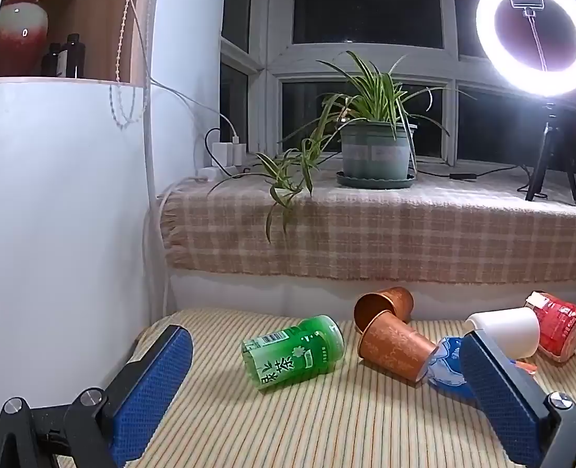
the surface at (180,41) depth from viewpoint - 21 inches
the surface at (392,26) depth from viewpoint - 39 inches
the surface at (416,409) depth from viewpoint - 12 inches
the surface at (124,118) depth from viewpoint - 17 inches
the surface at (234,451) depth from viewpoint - 10 inches
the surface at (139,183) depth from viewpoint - 20 inches
